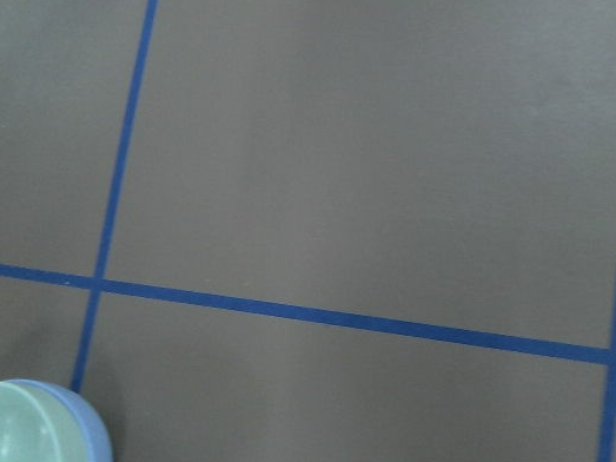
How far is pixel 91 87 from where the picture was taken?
1.587 feet

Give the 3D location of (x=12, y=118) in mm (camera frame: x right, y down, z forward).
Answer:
(-269, -103, 501)

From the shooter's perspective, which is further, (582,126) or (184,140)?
(184,140)

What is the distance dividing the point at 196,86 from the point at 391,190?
0.617 ft

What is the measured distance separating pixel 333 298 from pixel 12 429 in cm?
27.5

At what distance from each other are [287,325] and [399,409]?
0.10 m

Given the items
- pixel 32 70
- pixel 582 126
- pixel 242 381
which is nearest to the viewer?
pixel 582 126

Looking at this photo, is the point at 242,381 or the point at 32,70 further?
the point at 32,70

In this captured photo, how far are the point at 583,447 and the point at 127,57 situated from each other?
1.519ft

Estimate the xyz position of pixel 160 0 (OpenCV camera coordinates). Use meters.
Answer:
(-0.129, -0.202, 0.479)

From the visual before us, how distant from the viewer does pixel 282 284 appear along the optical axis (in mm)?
411

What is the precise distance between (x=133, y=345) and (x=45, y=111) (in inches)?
8.98

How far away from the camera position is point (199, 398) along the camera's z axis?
0.41 m

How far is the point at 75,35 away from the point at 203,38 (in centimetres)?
12.7

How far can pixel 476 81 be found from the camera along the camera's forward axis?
1.298ft

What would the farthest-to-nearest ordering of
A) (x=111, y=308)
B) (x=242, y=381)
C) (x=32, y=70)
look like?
(x=32, y=70)
(x=111, y=308)
(x=242, y=381)

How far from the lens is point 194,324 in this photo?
0.42 metres

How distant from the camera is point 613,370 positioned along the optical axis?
0.34 metres

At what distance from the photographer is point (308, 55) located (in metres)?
0.43

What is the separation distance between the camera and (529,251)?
36.9cm

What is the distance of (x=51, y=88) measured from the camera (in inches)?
19.48

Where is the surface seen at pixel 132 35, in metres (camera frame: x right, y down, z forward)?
(-0.154, -0.171, 0.481)

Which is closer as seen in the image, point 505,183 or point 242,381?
point 505,183
